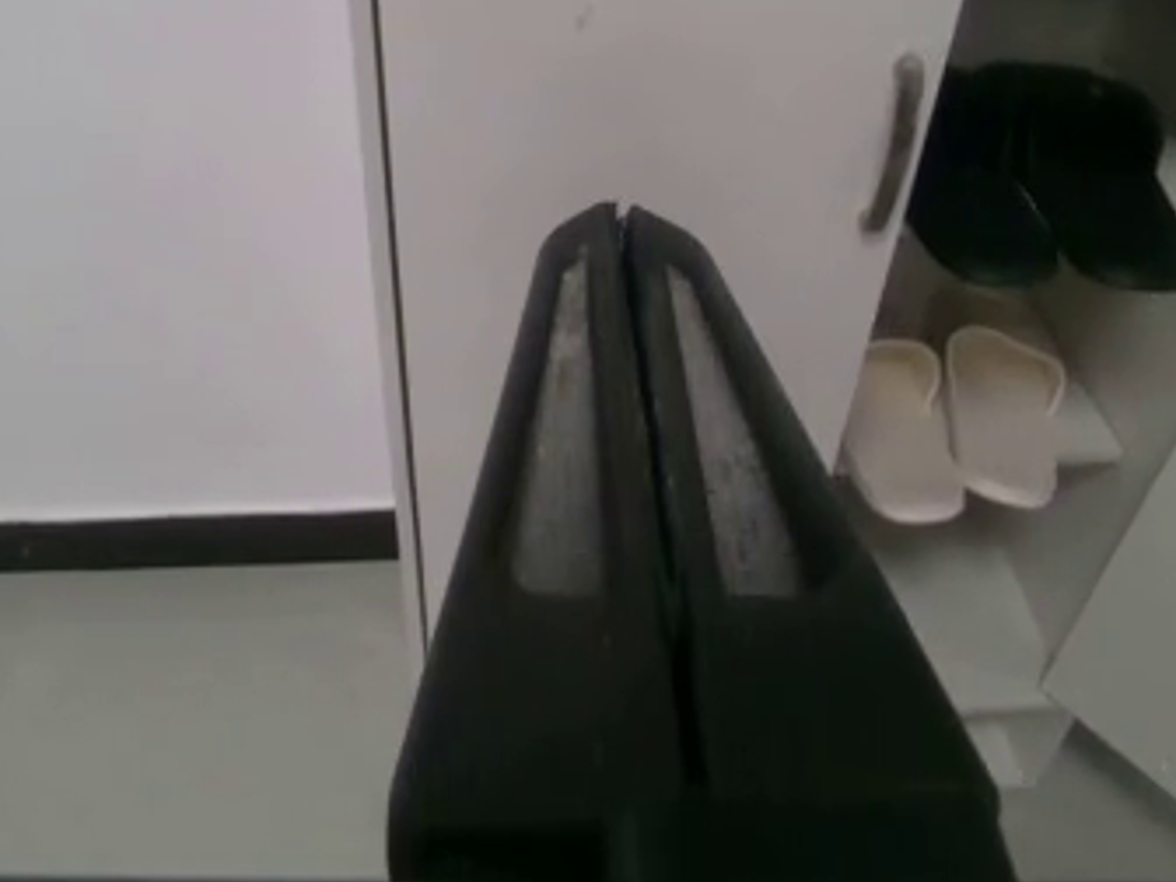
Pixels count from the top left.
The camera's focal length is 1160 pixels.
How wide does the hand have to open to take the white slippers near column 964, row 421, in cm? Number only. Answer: 7.3
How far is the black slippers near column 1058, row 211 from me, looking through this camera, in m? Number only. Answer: 0.611
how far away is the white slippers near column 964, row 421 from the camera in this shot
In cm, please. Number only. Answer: 75.1
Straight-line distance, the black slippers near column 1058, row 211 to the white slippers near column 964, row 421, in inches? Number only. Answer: 7.5
